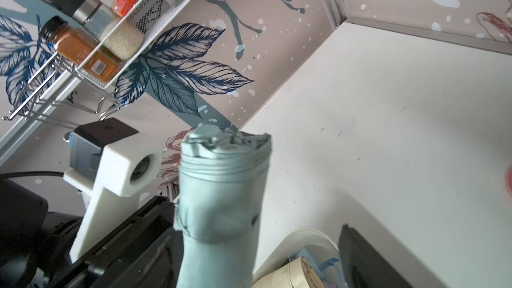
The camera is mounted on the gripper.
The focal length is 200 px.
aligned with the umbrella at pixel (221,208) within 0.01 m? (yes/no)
no
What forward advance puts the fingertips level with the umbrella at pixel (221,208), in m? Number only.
0.013
